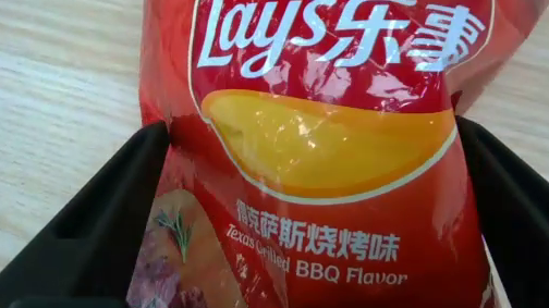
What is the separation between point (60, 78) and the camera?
0.178 metres

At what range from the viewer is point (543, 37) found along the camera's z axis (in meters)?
0.163

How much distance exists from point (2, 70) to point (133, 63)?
67 mm

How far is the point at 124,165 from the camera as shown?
0.322 feet

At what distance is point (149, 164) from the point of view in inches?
4.05

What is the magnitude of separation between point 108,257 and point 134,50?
0.128 m

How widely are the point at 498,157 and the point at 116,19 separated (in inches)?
7.15

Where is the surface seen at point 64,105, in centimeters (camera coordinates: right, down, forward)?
(-10.2, -2.4, 17.5)

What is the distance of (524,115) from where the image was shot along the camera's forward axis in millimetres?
157

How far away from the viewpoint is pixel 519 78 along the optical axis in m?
0.160

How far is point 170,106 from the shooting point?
0.363 ft

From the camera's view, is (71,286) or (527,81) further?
(527,81)

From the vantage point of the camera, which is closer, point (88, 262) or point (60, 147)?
point (88, 262)

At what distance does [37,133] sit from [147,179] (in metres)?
0.107

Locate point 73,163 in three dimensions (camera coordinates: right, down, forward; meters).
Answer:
(-0.093, 0.005, 0.169)

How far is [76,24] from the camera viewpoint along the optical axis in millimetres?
184

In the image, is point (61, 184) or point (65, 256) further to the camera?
point (61, 184)

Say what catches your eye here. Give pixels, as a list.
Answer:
- chip bag (318, 48)
